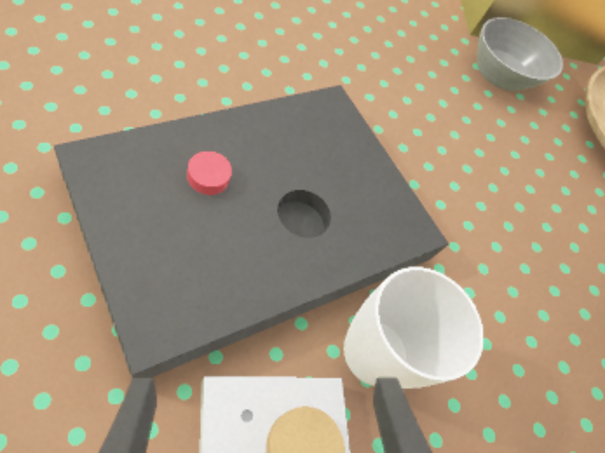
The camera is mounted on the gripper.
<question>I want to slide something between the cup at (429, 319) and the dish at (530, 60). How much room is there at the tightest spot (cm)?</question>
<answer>23.1 centimeters.</answer>
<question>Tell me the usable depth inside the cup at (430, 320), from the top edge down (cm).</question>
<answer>5.5 centimeters.</answer>
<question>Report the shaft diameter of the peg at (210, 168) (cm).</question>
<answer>2.3 centimeters.</answer>
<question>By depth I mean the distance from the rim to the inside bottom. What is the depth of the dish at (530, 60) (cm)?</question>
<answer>2.3 centimeters.</answer>
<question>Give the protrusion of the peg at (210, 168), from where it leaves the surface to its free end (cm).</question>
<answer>0.8 centimeters.</answer>
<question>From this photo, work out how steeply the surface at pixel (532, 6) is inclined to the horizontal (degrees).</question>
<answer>90°.</answer>
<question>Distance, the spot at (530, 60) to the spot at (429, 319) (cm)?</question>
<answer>29.4 centimeters.</answer>
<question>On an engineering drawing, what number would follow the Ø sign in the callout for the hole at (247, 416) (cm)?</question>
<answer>0.6 centimeters.</answer>
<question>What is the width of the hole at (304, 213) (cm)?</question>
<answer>3.1 centimeters.</answer>
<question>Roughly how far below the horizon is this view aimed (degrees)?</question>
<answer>56°.</answer>
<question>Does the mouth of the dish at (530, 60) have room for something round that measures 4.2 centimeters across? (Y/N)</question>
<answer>Y.</answer>
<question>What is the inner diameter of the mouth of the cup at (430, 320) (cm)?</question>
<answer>4.7 centimeters.</answer>
